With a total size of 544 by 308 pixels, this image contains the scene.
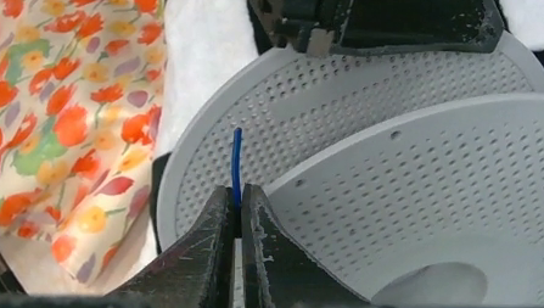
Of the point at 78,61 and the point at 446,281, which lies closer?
the point at 446,281

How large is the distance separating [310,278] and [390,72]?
13.3 centimetres

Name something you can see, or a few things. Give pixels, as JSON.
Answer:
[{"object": "cable", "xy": [236, 157]}]

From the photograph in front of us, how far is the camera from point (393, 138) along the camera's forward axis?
0.506 ft

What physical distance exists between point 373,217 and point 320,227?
0.017m

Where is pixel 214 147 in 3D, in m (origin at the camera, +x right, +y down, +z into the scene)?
(-0.022, -0.003, 0.202)

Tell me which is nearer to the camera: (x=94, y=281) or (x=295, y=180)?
(x=295, y=180)

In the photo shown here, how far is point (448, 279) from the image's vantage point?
0.210 m

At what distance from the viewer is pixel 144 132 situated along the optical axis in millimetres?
473

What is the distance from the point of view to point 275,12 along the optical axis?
157 mm

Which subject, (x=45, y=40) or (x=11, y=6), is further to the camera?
(x=11, y=6)

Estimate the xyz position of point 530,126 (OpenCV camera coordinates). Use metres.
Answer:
(0.077, -0.009, 0.160)

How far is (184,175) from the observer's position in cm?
21.0

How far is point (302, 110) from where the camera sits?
0.200 m

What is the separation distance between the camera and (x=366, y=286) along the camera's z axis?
192 mm

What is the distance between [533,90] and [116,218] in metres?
0.355

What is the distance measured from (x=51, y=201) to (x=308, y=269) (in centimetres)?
45.7

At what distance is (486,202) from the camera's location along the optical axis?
0.178 m
